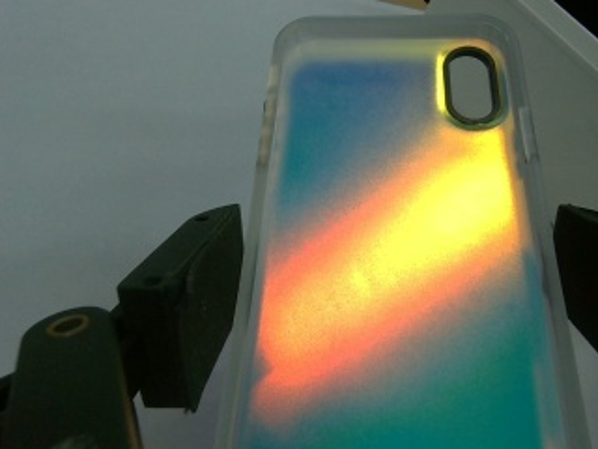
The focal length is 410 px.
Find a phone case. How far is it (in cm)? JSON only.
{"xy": [402, 352], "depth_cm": 7.8}
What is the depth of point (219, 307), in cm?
8.2
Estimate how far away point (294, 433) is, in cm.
7.4
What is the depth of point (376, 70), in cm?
11.1
